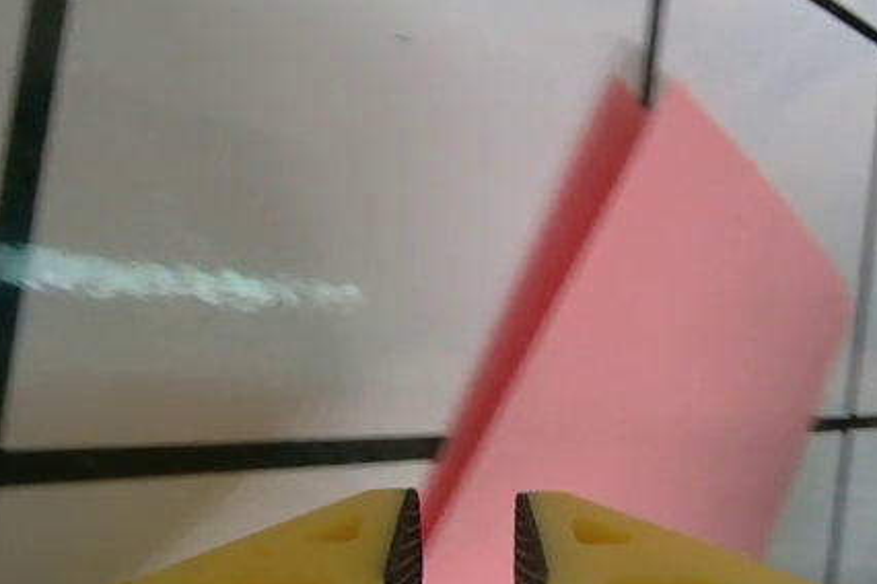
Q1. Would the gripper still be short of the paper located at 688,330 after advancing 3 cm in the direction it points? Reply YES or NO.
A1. YES

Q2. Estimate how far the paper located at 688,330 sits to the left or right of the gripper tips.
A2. Probably 4 cm to the right.

